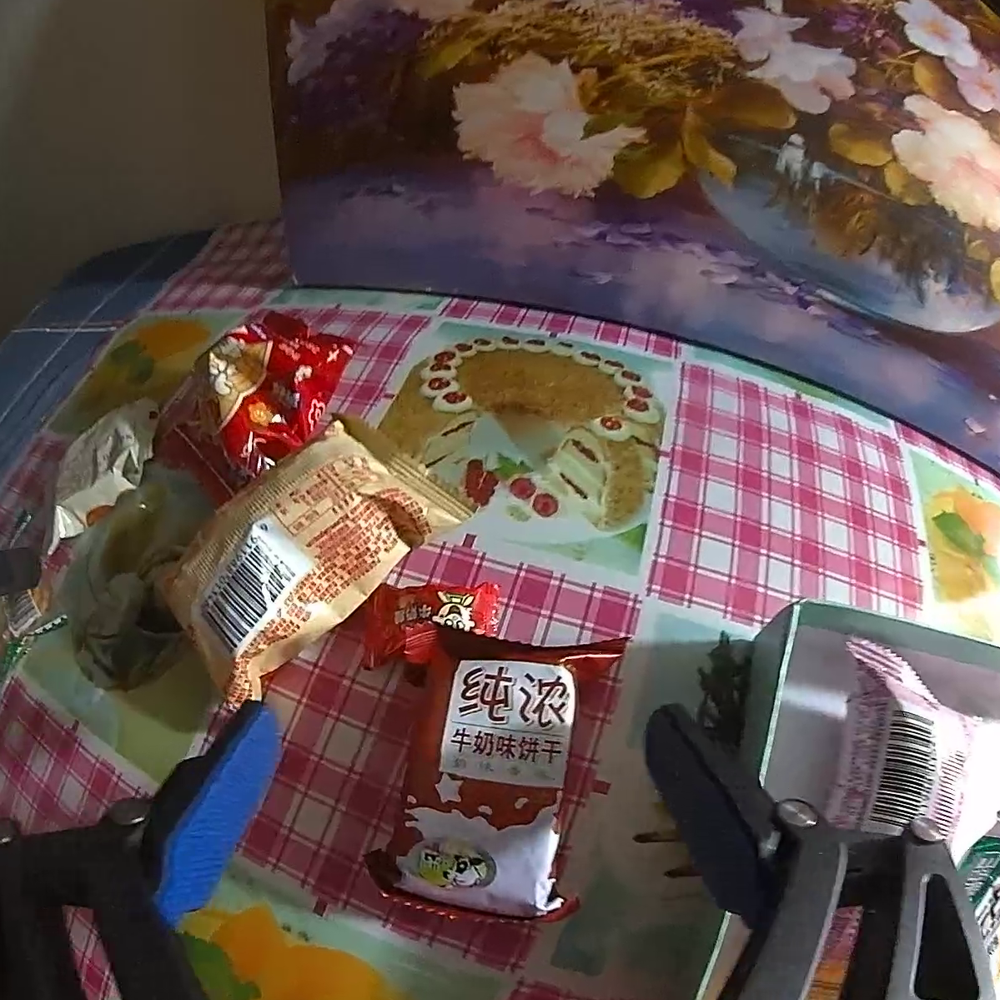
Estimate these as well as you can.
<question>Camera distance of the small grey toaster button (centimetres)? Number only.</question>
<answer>small grey toaster button not visible</answer>
<question>At which pixel can you see a tan packet, and how far away, in centimetres?</question>
<answer>column 299, row 559, 14.5 cm</answer>
<question>Along the viewing direction, how far away is the dark red milk-biscuit packet (centimetres)? Number only.</question>
<answer>11.7</answer>
<question>Can you see the box? Yes or no?</question>
<answer>yes</answer>
<question>Could you estimate how far the small red candy located at column 433, row 617 is from the camera (centimetres)? Number only.</question>
<answer>14.8</answer>
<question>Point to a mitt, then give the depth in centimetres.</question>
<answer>not in this picture</answer>
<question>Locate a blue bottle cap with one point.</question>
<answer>no blue bottle cap in this image</answer>
